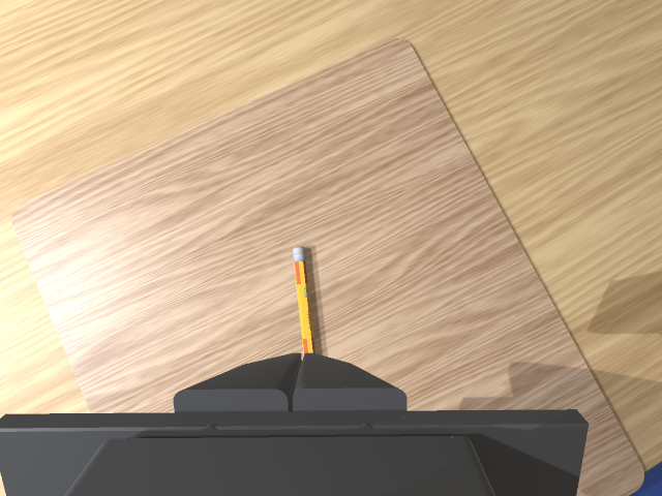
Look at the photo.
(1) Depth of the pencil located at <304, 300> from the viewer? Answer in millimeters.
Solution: 268 mm
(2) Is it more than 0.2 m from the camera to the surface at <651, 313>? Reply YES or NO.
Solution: YES
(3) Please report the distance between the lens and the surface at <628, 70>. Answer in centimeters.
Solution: 30.5 cm
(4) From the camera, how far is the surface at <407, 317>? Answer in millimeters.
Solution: 276 mm
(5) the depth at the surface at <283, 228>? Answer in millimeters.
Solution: 280 mm
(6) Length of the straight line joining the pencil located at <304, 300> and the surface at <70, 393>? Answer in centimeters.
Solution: 15.2 cm
